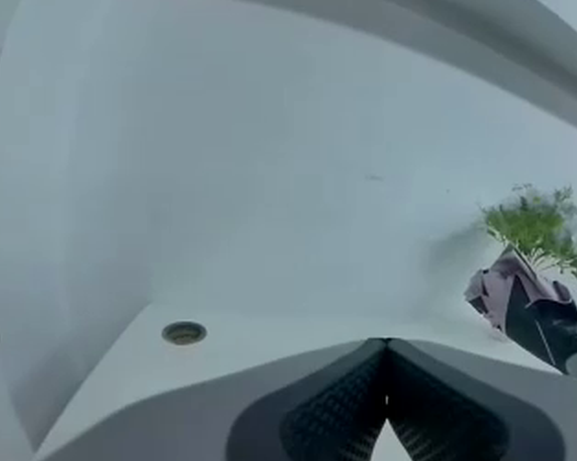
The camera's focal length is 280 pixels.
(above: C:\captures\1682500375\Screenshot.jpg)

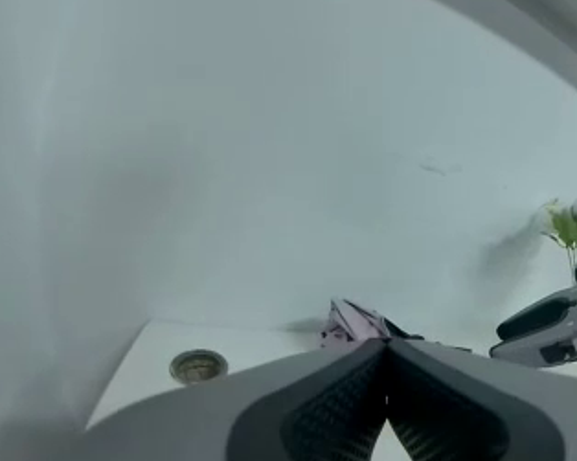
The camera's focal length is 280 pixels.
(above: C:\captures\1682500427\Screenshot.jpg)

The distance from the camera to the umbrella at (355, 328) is 32.0cm.
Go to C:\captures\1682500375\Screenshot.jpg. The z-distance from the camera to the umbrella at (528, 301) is 20.1cm.
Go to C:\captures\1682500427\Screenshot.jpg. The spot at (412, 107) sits 35.1cm from the camera.
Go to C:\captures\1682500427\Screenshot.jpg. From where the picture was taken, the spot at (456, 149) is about 37.0cm away.
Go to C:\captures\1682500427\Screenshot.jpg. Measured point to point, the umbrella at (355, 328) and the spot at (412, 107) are 31.8cm apart.
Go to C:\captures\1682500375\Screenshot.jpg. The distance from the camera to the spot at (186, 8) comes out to 42.0cm.
